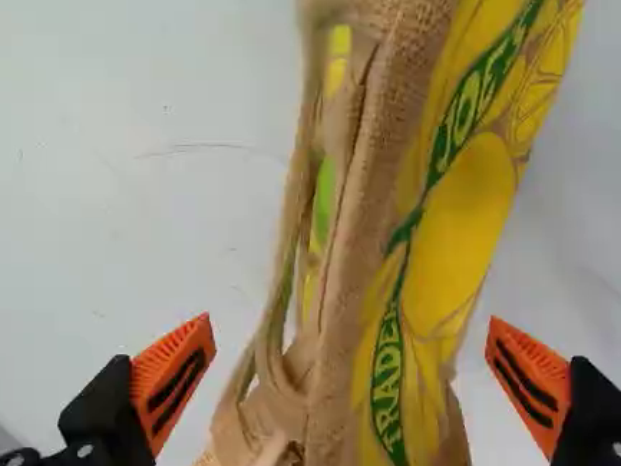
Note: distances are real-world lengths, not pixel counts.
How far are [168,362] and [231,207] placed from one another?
30.7 centimetres

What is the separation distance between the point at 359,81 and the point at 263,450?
14.6 cm

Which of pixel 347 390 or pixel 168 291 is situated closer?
pixel 347 390

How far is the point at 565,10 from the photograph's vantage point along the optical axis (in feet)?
0.715

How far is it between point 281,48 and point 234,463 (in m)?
0.368

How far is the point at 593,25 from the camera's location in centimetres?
29.7

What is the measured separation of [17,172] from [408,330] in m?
0.550

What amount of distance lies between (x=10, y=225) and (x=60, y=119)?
0.188 m

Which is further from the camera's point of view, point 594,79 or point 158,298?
point 158,298

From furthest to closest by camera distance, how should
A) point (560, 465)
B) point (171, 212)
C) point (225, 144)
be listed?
point (171, 212), point (225, 144), point (560, 465)

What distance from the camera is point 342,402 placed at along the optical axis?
12.6 centimetres

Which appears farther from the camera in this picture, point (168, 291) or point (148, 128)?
point (168, 291)

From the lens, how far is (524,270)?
1.208ft

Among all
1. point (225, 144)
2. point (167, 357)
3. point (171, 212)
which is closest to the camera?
point (167, 357)

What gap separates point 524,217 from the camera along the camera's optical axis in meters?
0.354

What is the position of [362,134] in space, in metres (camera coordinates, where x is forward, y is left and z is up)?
(0.097, -0.015, 0.028)

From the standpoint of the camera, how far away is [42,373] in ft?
1.998

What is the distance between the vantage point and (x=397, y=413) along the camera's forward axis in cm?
18.9

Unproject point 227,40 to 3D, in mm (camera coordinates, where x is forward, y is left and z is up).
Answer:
(385, 85, 201)

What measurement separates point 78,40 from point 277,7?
0.237m

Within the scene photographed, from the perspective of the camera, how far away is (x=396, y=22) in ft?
0.284

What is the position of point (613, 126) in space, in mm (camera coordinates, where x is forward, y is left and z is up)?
(312, -299, 106)

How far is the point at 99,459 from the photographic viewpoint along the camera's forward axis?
105 millimetres
